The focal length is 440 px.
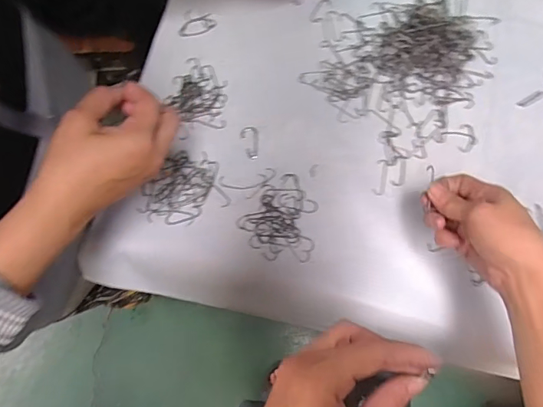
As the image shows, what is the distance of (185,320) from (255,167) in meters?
0.82

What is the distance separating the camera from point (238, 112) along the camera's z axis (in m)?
0.50

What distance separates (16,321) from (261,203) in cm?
24.8

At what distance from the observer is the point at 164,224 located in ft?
1.51

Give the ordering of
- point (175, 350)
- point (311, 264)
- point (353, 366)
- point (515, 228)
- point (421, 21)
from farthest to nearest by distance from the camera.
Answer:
point (175, 350) > point (421, 21) > point (311, 264) > point (515, 228) > point (353, 366)

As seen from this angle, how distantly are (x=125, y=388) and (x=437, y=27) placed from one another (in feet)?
3.62

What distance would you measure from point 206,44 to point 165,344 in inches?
34.91

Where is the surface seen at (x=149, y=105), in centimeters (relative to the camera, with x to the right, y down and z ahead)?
(-9.2, -7.4, 33.4)

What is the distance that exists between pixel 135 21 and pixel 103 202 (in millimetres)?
483

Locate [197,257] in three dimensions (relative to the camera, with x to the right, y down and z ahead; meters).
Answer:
(-0.076, 0.056, 0.456)

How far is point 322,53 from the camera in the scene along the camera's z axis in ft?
1.69

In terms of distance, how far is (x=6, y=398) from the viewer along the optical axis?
3.731ft

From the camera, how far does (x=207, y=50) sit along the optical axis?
518 mm

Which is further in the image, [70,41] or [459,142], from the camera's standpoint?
[70,41]

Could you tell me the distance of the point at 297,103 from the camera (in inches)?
19.66

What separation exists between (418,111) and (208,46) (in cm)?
25.2

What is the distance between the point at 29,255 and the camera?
0.29m

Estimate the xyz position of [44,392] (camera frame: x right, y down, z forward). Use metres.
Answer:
(-0.600, 0.500, 1.164)

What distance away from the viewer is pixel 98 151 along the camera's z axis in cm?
30.8

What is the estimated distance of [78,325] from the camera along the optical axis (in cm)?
118.2

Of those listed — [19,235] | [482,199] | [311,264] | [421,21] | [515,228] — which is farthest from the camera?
[421,21]

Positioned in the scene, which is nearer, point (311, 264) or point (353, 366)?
point (353, 366)

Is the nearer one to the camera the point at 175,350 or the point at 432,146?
the point at 432,146
